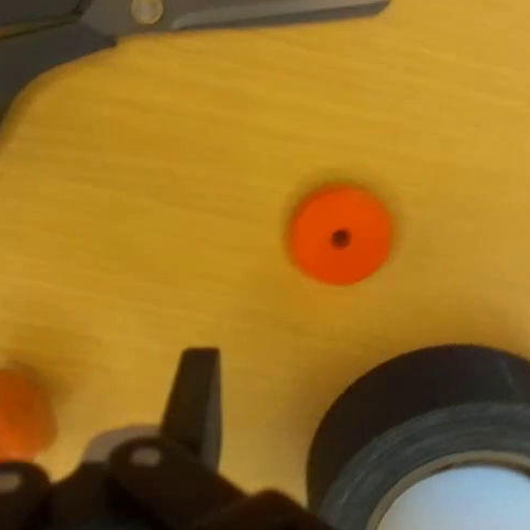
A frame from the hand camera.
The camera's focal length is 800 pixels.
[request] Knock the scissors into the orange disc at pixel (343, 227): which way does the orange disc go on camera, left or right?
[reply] right
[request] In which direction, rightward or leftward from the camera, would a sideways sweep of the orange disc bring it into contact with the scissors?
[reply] leftward
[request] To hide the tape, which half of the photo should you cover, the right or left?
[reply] right
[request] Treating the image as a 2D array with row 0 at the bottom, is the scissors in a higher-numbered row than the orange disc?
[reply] yes
